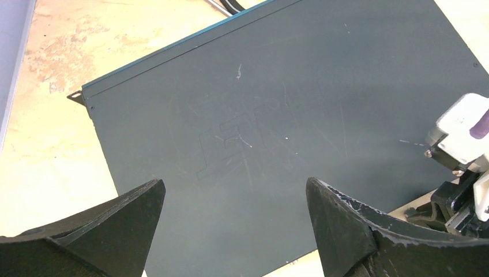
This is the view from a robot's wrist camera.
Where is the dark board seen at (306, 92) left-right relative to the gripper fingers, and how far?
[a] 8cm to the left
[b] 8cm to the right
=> b
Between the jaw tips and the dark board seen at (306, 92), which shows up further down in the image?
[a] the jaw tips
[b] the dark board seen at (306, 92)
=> a
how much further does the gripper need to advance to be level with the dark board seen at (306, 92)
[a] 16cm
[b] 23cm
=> a
